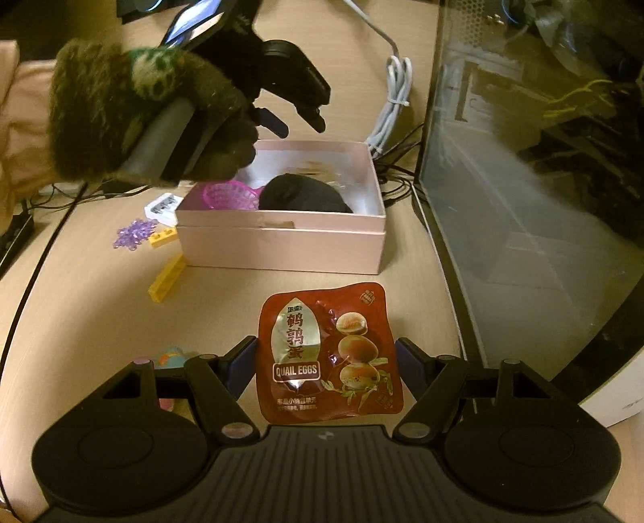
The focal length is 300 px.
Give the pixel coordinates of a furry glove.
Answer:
[141,117]

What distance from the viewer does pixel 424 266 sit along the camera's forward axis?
311mm

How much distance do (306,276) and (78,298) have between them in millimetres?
262

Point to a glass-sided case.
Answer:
[523, 201]

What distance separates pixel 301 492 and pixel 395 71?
0.42 m

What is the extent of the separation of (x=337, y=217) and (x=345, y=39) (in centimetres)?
29.3

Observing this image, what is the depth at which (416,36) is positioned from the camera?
31.1 cm

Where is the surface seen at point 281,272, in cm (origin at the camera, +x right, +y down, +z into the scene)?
(-4.2, -0.2, 29.6)

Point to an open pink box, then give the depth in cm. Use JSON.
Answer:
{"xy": [282, 241], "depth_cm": 27.1}

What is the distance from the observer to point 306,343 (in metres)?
0.13

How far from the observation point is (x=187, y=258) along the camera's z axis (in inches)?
11.53

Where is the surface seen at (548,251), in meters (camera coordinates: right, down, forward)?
(0.120, -0.012, 0.129)

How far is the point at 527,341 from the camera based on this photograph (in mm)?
137

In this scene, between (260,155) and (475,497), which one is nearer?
(475,497)

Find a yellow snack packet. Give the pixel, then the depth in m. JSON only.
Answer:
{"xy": [318, 169], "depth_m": 0.387}

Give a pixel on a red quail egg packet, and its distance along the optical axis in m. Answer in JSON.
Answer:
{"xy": [328, 354], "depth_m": 0.125}

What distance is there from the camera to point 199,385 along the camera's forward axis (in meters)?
0.07

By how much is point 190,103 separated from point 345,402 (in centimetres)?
19.2

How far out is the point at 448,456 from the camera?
0.155ft

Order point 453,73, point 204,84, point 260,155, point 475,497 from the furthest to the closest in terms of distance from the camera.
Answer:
1. point 260,155
2. point 453,73
3. point 204,84
4. point 475,497

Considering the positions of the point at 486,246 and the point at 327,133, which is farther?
the point at 327,133

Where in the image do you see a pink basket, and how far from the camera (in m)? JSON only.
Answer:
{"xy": [230, 195], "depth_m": 0.329}

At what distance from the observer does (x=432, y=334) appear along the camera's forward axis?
0.808 feet
